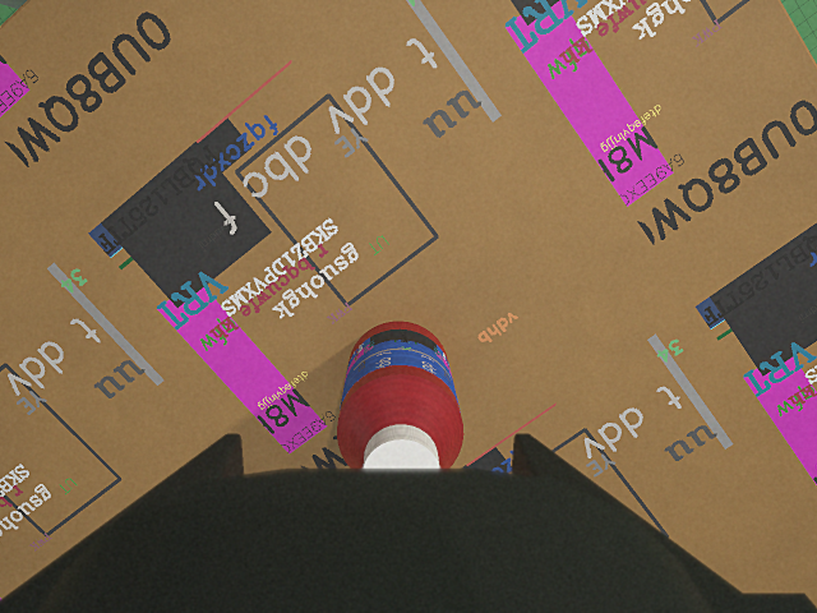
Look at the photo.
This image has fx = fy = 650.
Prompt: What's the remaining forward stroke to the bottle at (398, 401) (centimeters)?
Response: Approx. 13.7cm

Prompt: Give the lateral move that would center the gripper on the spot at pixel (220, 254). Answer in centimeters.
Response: Left by 8.4cm

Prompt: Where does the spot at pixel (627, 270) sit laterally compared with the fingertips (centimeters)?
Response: Right by 13.2cm

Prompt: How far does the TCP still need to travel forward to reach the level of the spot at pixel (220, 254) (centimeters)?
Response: Approx. 23.2cm

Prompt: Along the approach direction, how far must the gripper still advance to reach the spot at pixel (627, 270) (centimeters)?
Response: Approx. 22.8cm

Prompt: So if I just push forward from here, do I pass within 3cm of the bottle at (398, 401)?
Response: No

